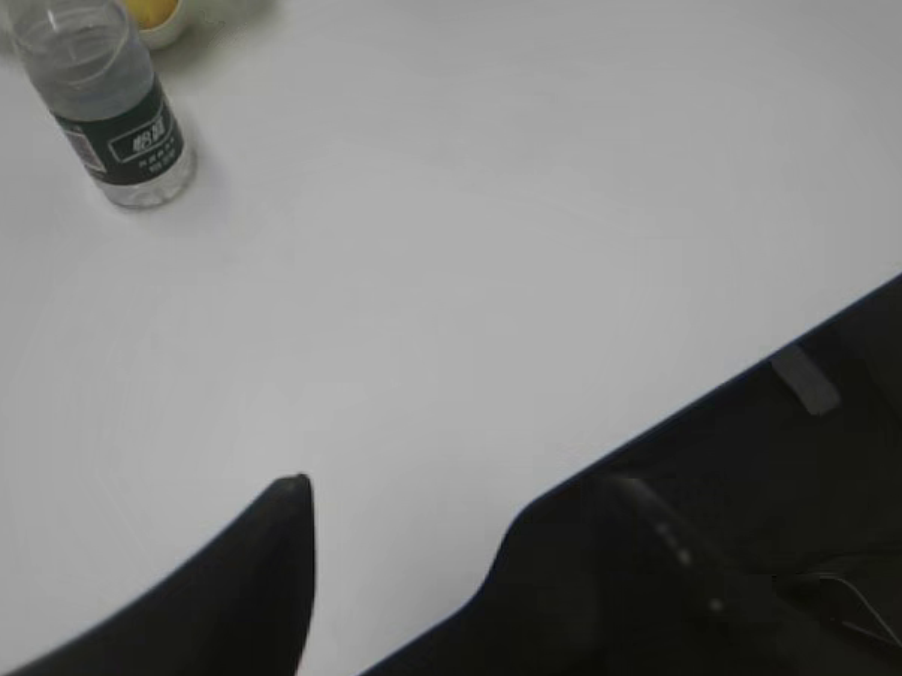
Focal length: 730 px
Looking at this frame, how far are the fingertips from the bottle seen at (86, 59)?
339 millimeters away.

